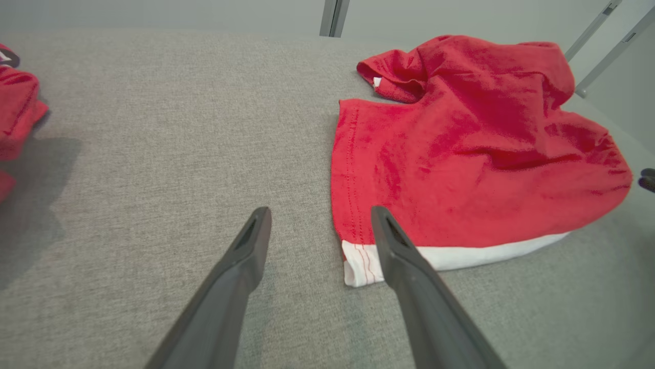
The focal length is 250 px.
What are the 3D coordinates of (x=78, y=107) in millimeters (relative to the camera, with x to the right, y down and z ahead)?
(-183, -65, 176)

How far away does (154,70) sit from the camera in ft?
0.725

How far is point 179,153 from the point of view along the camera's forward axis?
171mm

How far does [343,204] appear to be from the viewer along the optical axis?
0.571 feet

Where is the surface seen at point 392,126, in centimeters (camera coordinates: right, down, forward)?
(5.7, -6.0, 21.5)

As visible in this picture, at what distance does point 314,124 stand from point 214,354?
0.188 m

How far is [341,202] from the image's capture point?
6.87 inches

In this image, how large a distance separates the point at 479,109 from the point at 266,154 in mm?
190

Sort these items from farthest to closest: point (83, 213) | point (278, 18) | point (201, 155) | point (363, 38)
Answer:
1. point (363, 38)
2. point (278, 18)
3. point (201, 155)
4. point (83, 213)

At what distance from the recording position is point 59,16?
43.3cm

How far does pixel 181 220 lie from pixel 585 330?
294 millimetres

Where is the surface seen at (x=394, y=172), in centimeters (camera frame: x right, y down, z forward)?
(5.1, -1.7, 19.0)

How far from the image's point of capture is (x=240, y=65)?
0.255 meters

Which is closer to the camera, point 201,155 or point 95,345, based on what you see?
point 95,345

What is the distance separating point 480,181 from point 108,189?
265mm

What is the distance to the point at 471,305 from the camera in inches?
6.49

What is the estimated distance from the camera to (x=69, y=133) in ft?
0.531

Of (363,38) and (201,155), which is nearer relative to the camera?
(201,155)

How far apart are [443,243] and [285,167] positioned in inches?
4.90

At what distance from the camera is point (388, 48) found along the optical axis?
0.393 meters

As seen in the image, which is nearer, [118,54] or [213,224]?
[213,224]

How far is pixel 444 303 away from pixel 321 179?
135mm

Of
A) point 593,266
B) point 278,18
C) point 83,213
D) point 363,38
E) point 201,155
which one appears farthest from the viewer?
point 363,38
